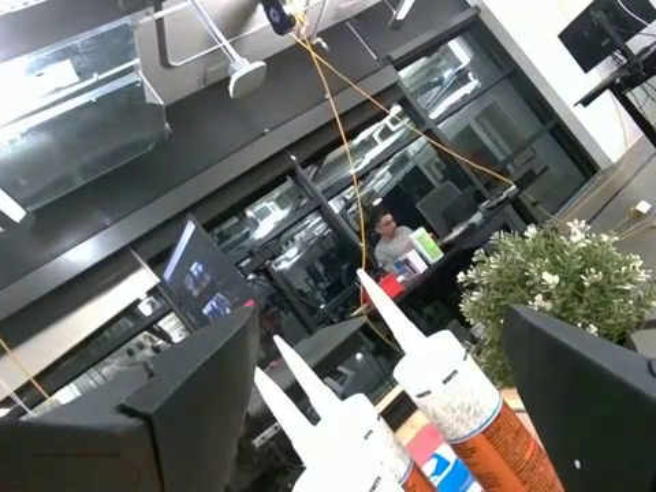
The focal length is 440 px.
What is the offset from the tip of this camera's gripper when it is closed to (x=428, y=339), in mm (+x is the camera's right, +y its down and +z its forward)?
(54, 45, 190)

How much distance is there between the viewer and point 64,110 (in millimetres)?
2473

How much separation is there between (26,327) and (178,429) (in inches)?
147.87

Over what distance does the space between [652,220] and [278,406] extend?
3848mm

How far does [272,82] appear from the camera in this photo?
3.84m

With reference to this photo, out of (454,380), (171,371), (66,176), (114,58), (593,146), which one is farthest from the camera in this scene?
(593,146)

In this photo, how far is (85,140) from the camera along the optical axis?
2762 millimetres

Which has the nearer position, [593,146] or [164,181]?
[164,181]

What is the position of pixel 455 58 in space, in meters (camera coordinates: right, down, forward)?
(1.229, -1.803, 4.194)

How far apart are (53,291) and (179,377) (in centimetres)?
370.9

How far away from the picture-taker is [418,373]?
0.933 ft

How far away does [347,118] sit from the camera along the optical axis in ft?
12.78

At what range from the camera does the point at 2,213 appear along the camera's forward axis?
6.969ft

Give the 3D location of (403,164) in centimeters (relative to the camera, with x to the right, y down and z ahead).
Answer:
(67.3, -71.8, 389.2)

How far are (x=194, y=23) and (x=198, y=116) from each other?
75.1 centimetres

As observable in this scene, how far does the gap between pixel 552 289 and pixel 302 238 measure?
129.57 inches

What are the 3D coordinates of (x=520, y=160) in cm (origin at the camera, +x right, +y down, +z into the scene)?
(179.3, -79.7, 405.6)

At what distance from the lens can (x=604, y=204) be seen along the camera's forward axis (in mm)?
3834

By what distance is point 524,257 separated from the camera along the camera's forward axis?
15.94 inches

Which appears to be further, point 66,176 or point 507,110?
point 507,110

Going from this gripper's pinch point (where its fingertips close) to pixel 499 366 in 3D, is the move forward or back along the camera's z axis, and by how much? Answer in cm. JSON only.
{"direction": "forward", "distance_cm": 29.9}

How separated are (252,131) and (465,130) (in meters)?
1.94

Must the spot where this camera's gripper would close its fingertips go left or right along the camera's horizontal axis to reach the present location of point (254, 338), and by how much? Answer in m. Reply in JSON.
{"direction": "left", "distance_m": 0.031}

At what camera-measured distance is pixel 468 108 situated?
409.7 cm

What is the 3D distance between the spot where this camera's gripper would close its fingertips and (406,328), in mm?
198

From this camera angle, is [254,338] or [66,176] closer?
[254,338]

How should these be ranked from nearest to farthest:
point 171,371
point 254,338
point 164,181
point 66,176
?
point 171,371, point 254,338, point 66,176, point 164,181
